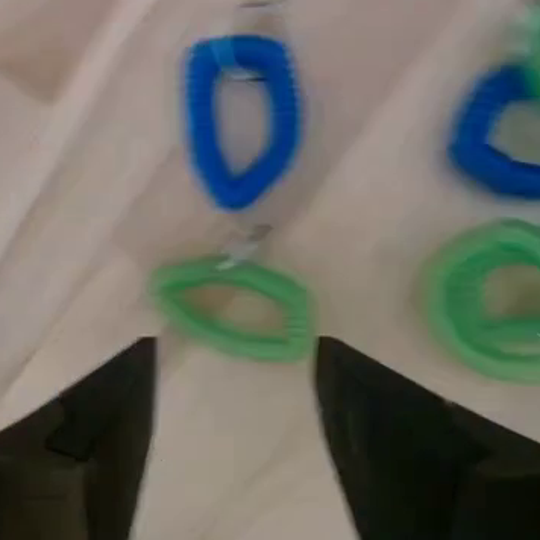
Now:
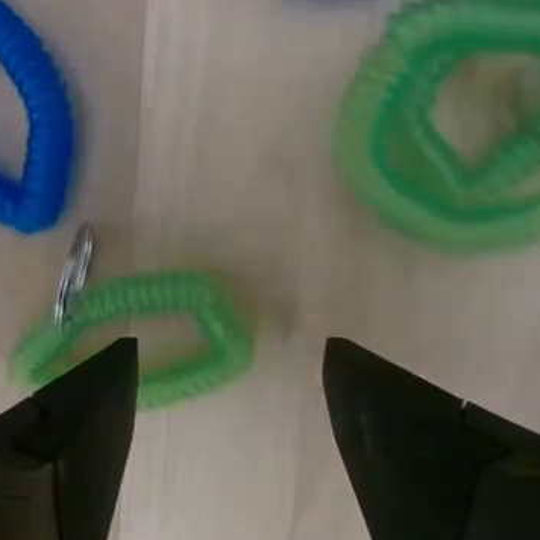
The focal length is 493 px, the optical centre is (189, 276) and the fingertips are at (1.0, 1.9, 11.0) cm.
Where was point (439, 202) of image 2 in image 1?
[463, 331]
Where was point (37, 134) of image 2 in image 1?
[268, 156]
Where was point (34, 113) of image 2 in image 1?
[274, 144]
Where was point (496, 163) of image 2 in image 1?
[502, 327]
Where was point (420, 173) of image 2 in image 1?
[459, 313]
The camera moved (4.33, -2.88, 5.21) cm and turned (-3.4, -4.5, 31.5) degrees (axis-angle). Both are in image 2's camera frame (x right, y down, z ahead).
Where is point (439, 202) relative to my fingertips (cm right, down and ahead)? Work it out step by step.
Match in image 1: (463, 331)
Lens distortion: small
With the camera's turn undone = (463, 331) rotated by (3.4, 4.5, -31.5) degrees = (495, 135)
Parallax in y = 135 − 202 = -67 px
Pixels from centre = 135 − 276 = -141 px
Depth = (focal length × move down − pixels from centre × move ahead) ÷ parallax = (493 × (-2.88) − (-141) × 5.21) ÷ (-67) = (-1419.84 − (-734.61)) ÷ (-67) = -685.23 ÷ (-67) = 10.2 cm
Right of the camera = (x − centre x) × depth ÷ focal length = (439 − 189) × 10.2 ÷ 493 = 5.2 cm
Down from the camera = (y − centre y) × depth ÷ focal length = (202 − 276) × 10.2 ÷ 493 = -1.5 cm
From the fingertips = (right, down, depth) − fingertips = (5.2, -1.5, 10.2) − (1.0, 1.9, 11.0) = (4.2, -3.4, -0.8) cm
Between the fingers? no
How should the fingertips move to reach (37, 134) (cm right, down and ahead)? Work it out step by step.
Match in image 1: (268, 156)
Lens distortion: small
With the camera's turn undone = (268, 156) rotated by (3.4, 4.5, -31.5) degrees = (223, 90)
Parallax in x = 223 − 37 = 186 px
Pixels from centre = 223 − 189 = 34 px
Depth = (focal length × move right − pixels from centre × move ahead) ÷ parallax = (493 × 4.33 − 34 × 5.21) ÷ 186 = (2134.69 − 177.14) ÷ 186 = 1957.55 ÷ 186 = 10.5 cm
Right of the camera = (x − centre x) × depth ÷ focal length = (37 − 189) × 10.5 ÷ 493 = -3.2 cm
Down from the camera = (y − centre y) × depth ÷ focal length = (134 − 276) × 10.5 ÷ 493 = -3.0 cm
From the fingertips = (right, down, depth) − fingertips = (-3.2, -3.0, 10.5) − (1.0, 1.9, 11.0) = (-4.2, -4.9, -0.5) cm
Between the fingers? no
